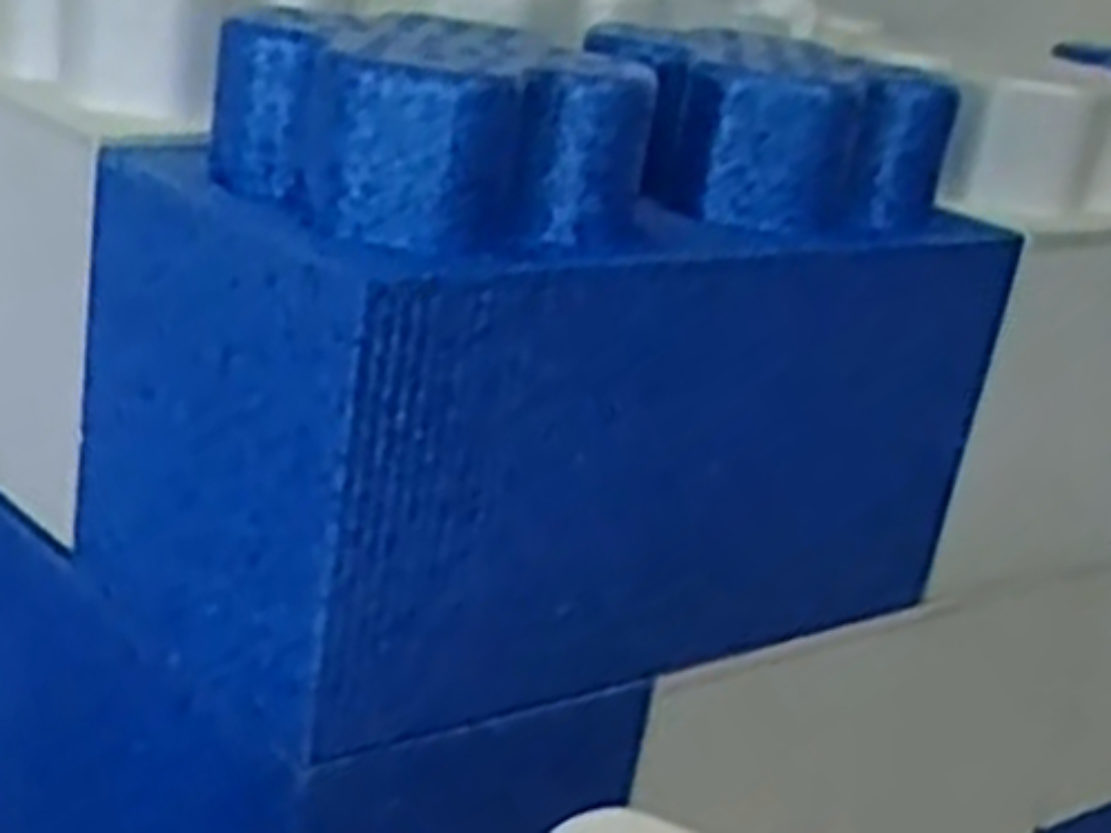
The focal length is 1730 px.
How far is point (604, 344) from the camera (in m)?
0.54
